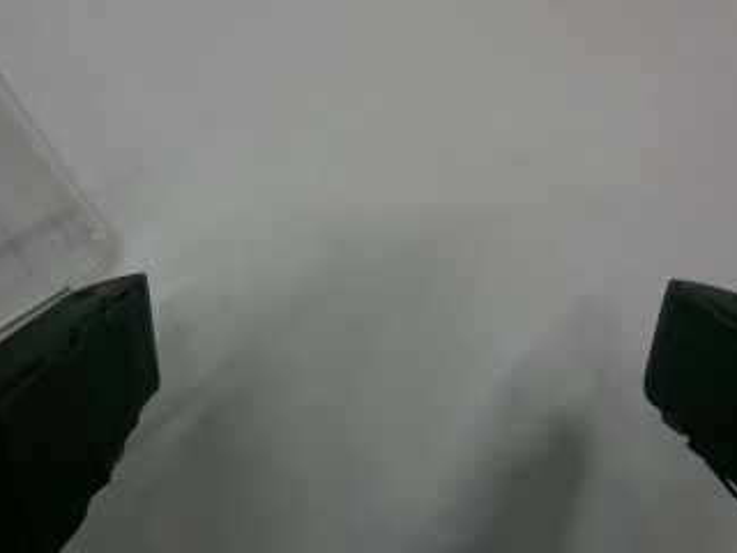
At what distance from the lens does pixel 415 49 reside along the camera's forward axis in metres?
0.17

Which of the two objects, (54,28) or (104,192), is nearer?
(104,192)

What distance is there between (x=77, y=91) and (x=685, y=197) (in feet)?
0.59

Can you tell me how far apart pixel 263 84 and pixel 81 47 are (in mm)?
62

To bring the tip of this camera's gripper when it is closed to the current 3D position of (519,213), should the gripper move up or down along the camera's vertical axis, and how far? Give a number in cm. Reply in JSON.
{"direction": "up", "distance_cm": 2.5}

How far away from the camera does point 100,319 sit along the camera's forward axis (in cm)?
7.3

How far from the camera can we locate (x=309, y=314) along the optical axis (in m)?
0.12

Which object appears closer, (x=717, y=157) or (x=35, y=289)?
(x=35, y=289)

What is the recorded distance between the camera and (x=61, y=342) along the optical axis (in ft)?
0.21

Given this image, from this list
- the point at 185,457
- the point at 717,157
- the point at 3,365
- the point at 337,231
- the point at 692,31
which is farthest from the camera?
the point at 692,31

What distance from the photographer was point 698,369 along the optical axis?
79 mm

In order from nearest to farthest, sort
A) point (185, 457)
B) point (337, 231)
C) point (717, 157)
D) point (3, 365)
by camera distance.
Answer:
point (3, 365)
point (185, 457)
point (337, 231)
point (717, 157)

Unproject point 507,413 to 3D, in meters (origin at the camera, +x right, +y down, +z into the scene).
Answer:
(0.030, 0.030, 0.110)

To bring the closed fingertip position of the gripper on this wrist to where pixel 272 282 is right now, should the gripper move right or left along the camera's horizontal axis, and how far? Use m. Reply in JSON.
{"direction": "left", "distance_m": 0.030}

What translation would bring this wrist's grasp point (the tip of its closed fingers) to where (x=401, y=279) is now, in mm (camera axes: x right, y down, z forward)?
(2, -7, 10)

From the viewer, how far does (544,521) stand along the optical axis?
0.10m

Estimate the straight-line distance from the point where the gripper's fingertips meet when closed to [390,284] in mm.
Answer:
11

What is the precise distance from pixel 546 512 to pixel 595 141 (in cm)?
10.6

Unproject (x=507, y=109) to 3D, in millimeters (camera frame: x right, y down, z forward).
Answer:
(43, -51, 154)

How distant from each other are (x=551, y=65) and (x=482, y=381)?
0.11 metres

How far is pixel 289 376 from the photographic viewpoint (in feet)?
0.36

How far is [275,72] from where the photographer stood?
6.15 inches

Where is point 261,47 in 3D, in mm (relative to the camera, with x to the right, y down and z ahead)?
(-35, -75, 162)

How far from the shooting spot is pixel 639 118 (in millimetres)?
156

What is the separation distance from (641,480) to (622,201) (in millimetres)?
74

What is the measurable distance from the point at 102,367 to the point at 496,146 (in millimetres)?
118

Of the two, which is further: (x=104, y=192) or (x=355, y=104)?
(x=355, y=104)
